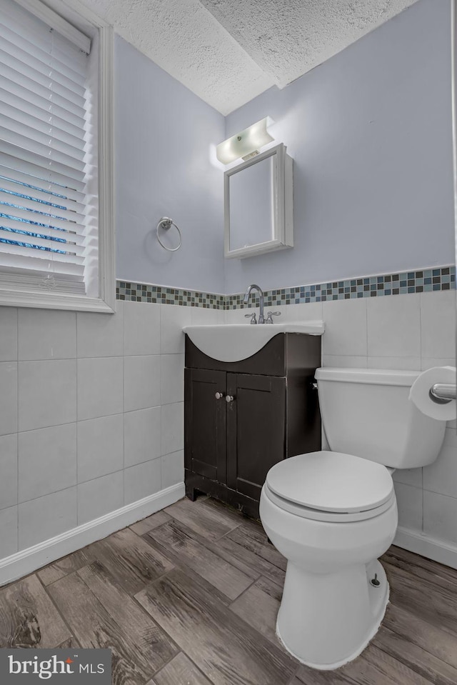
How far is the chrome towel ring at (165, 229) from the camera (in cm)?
176.0
